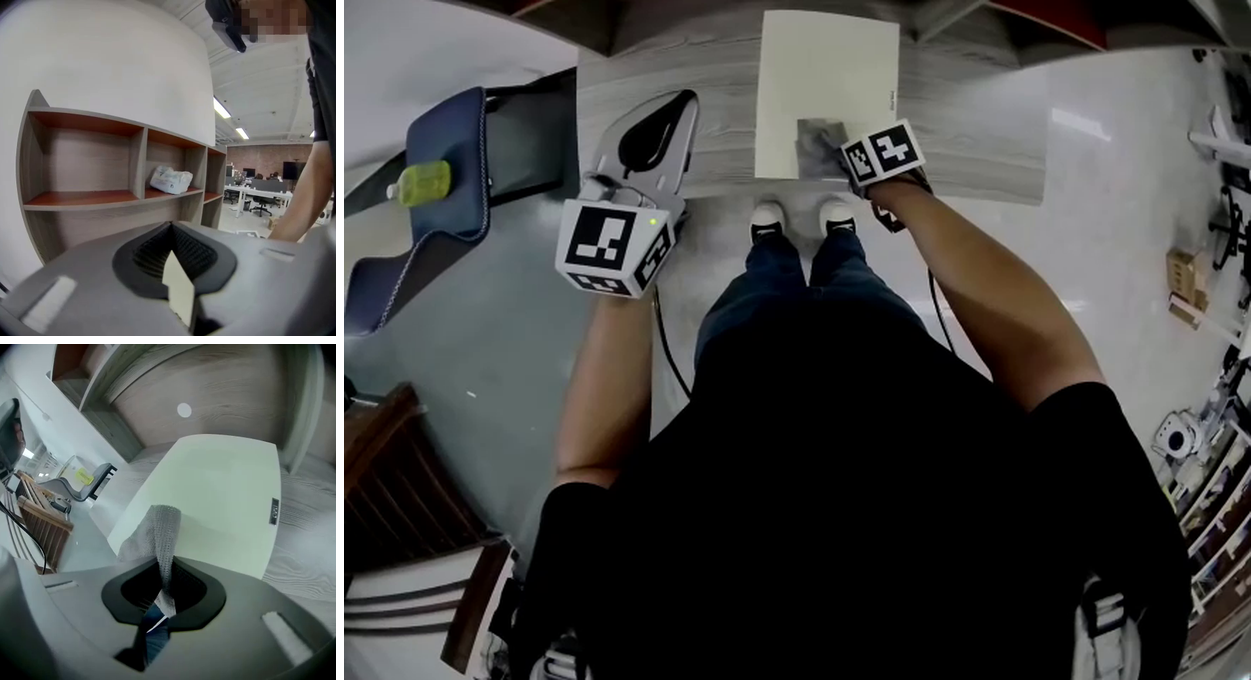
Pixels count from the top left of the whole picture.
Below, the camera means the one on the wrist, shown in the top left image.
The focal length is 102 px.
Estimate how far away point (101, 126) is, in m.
0.243
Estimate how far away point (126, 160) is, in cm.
36.5
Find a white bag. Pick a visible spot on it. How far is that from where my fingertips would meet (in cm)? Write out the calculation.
Where the fingertips would meet: at (175, 220), depth ≈ 11.0 cm
White bag: at (171, 179), depth ≈ 36.7 cm
Forward = object depth - fingertip depth = 36.7 - 11.0 = 25.7 cm
Right of the fingertips ≈ 0.3 cm
Down from the fingertips ≈ -3.4 cm
Distance = sqrt(forward^2 + right^2 + down^2) = sqrt(25.7^2 + 0.3^2 + (-3.4)^2) = 25.9 cm
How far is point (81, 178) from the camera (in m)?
0.272
